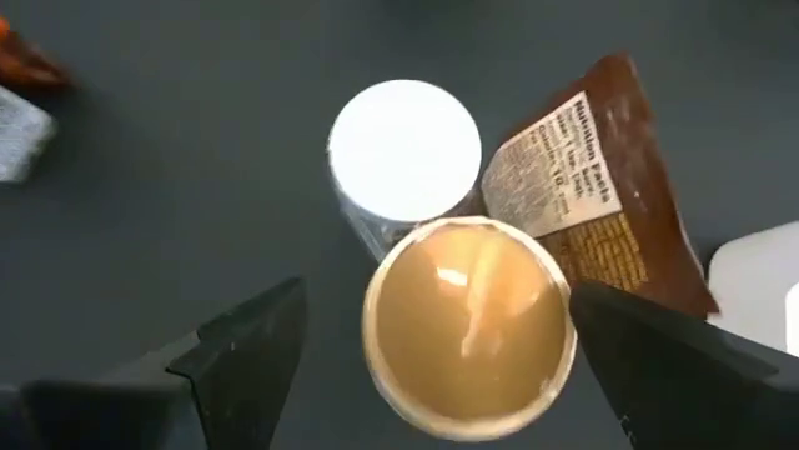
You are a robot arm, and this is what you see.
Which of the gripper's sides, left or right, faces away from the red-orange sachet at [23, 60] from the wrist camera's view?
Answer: right
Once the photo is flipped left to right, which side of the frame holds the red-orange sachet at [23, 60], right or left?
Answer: right
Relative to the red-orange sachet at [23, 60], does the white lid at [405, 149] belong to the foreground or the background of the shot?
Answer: the foreground
